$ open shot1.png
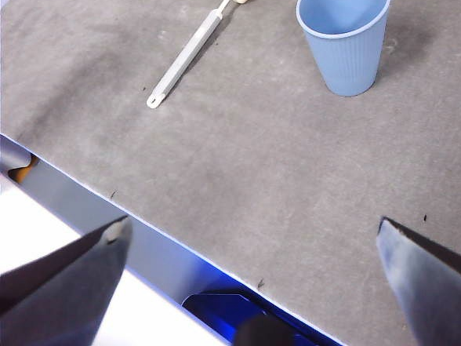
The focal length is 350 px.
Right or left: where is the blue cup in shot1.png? Right
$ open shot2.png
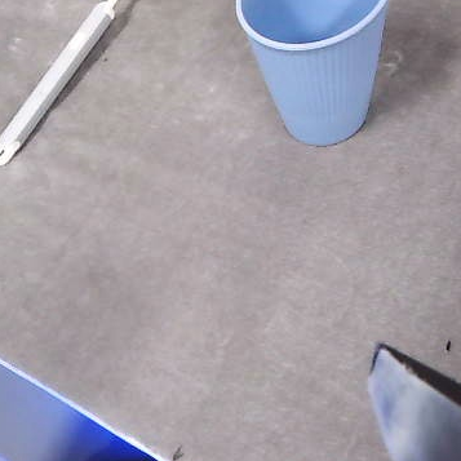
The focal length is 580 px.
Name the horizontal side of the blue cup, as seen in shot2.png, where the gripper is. Left
